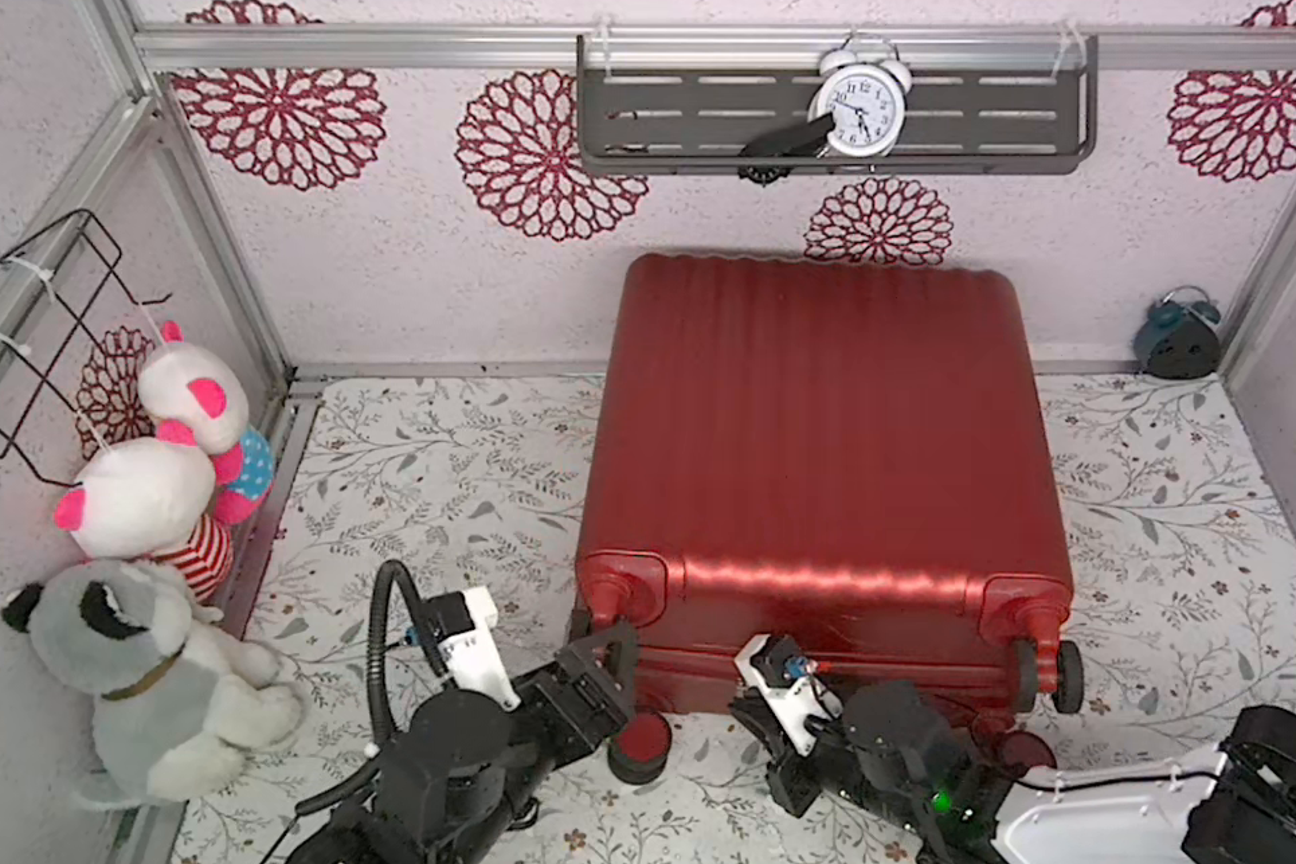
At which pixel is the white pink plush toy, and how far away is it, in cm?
(196, 398), 93.7 cm
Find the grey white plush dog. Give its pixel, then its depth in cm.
(167, 679), 84.5 cm
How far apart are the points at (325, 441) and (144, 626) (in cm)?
39.2
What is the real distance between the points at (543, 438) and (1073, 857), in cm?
75.2
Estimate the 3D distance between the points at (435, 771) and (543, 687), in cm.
12.2
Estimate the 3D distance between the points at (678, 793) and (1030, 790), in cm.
35.7
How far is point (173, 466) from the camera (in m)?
0.89
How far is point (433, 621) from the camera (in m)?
0.67
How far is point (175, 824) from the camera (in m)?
0.89
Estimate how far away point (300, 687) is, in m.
0.97
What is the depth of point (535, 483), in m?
1.13
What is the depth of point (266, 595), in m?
1.04
